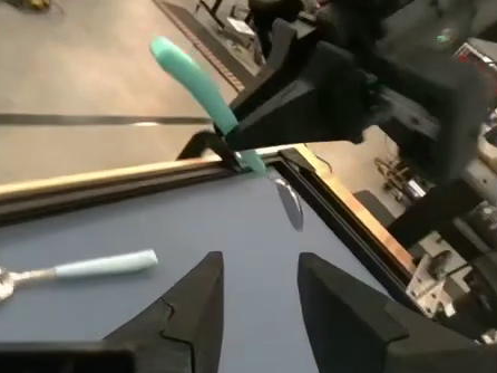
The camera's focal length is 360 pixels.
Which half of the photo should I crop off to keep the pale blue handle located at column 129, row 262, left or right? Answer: Right.
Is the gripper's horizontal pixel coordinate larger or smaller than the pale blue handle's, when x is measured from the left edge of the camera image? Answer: Larger.
